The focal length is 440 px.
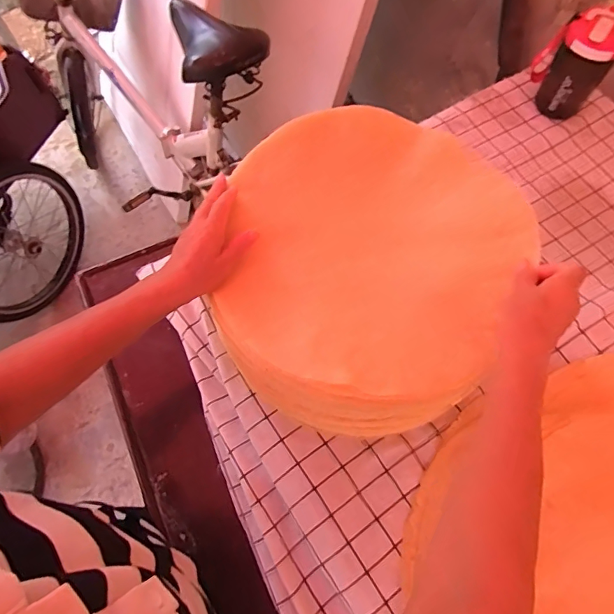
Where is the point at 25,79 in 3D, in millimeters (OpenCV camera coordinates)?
(-762, -616, 1187)

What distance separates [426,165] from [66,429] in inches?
49.20

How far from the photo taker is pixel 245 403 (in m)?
0.562

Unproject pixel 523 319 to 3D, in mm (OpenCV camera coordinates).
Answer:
(197, 11, 398)

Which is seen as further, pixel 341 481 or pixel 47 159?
pixel 47 159

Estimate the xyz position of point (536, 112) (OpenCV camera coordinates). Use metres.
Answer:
(0.398, -0.336, 0.758)

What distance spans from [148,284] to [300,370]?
0.176 metres

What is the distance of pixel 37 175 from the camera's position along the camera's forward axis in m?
1.230

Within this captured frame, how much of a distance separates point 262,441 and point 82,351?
0.239 m

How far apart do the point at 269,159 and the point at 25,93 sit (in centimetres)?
106.3

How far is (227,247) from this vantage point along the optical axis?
47.5 cm

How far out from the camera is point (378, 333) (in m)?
0.460

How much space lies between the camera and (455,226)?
0.511 metres

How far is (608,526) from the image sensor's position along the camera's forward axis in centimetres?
45.7

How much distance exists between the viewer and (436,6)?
1192 mm

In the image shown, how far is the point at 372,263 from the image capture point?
507mm

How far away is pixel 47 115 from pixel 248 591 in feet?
4.379

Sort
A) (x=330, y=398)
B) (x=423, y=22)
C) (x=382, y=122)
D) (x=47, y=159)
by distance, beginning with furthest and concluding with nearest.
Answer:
(x=47, y=159) → (x=423, y=22) → (x=382, y=122) → (x=330, y=398)

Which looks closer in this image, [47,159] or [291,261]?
[291,261]

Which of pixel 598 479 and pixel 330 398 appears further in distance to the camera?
pixel 598 479

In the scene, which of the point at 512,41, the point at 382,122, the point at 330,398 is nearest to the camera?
the point at 330,398

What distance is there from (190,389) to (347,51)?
0.805 m

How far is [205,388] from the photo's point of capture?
595 mm
